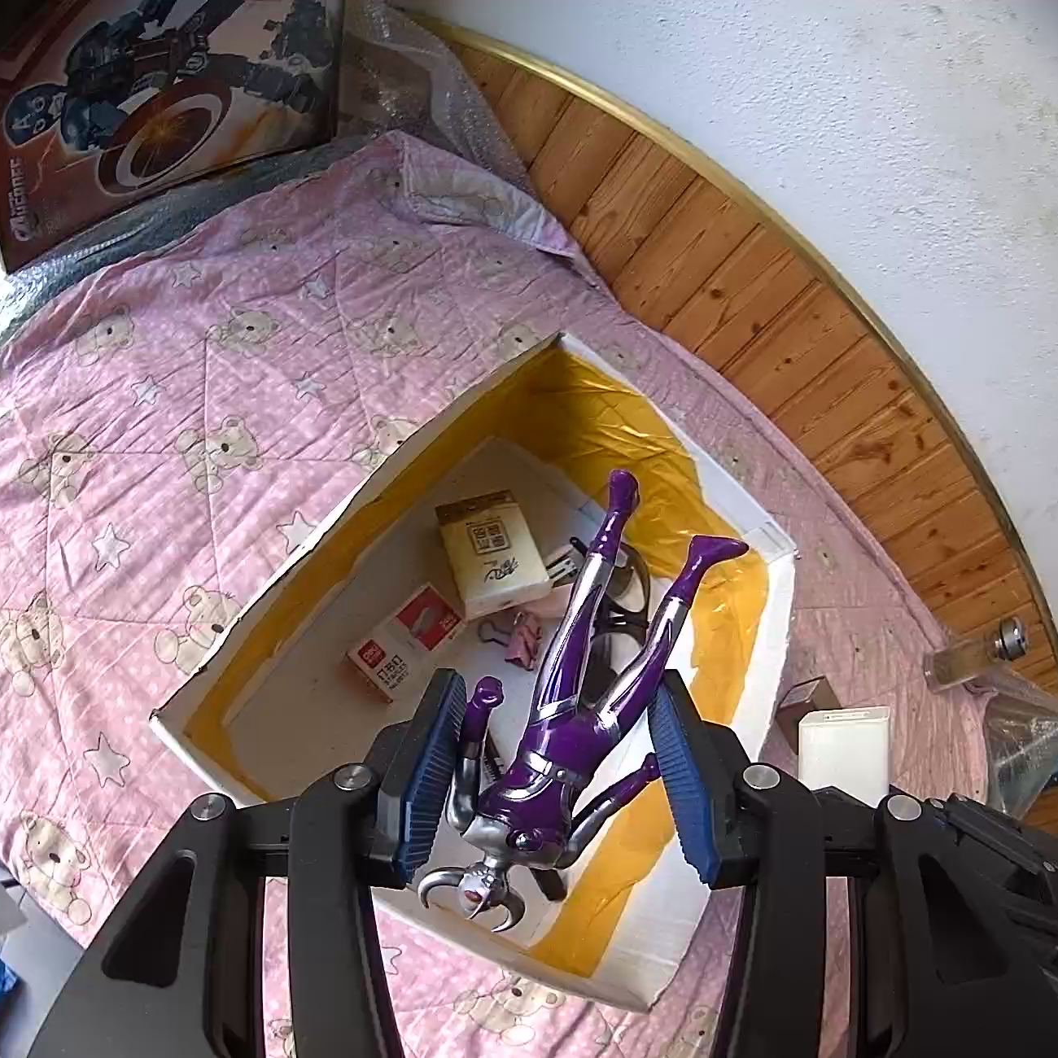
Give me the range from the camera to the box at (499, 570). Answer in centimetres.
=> 29.4 centimetres
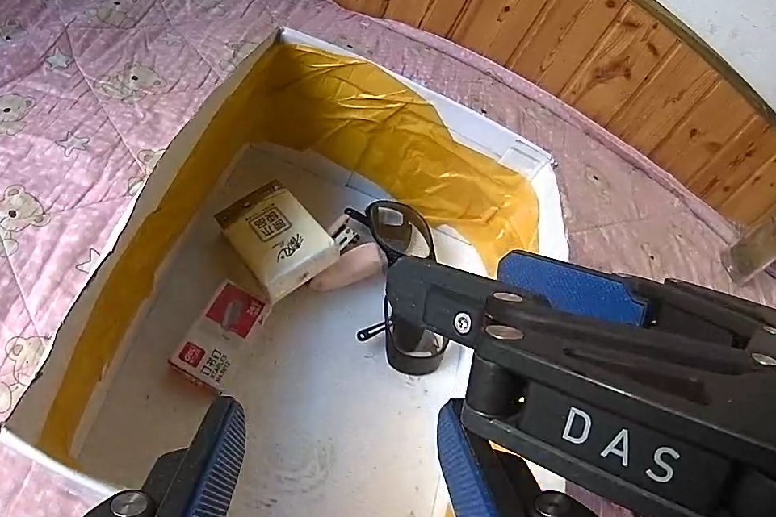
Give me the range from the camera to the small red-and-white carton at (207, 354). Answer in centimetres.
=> 28.7 centimetres
